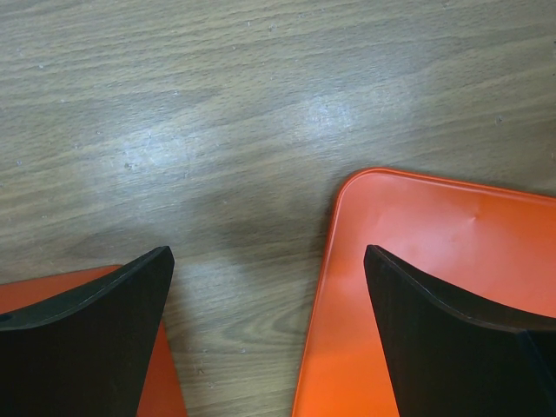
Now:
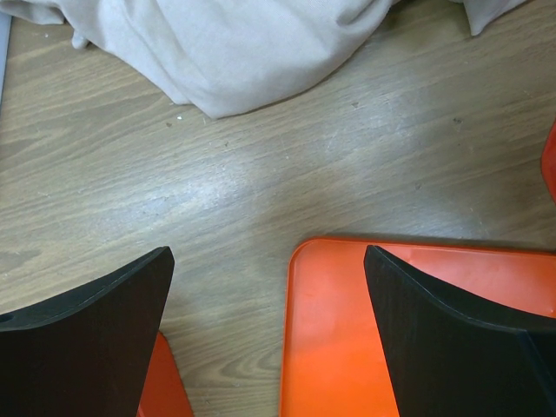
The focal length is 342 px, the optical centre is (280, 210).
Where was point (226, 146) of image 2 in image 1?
[270, 31]
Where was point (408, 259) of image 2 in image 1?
[474, 207]
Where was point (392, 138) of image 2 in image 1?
[480, 54]
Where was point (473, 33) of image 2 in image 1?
out of view
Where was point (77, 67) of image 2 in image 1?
out of view
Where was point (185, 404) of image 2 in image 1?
[172, 373]
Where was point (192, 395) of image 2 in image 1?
[180, 363]
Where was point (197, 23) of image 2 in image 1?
out of view
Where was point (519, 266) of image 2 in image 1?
out of view
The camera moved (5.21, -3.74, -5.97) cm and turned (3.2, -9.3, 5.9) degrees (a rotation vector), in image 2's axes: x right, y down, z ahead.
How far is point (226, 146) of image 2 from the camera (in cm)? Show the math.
In image 1: (270, 31)
Lens distortion: small
With the camera's turn undone = (270, 31) rotated by (-3.2, 9.3, -5.9) degrees = (308, 53)
Disparity in y = 53 − 146 = -93 px
Pixels from centre = 53 − 210 = -157 px
Depth = (focal length × move down − pixels from centre × move ahead) / disparity = (342 × (-3.74) − (-157) × (-5.97)) / (-93) = (-1279.08 − 937.29) / (-93) = -2216.37 / (-93) = 23.8 cm
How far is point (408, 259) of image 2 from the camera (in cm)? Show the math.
In image 1: (474, 207)
Lens distortion: small
With the camera's turn undone = (474, 207) rotated by (-3.2, 9.3, -5.9) degrees = (555, 202)
Disparity in x = 555 − 408 = 147 px
Pixels from centre = 555 − 280 = 275 px
Depth = (focal length × move right − pixels from centre × move ahead) / disparity = (342 × 5.21 − 275 × (-5.97)) / 147 = (1781.82 − (-1641.75)) / 147 = 3423.57 / 147 = 23.3 cm
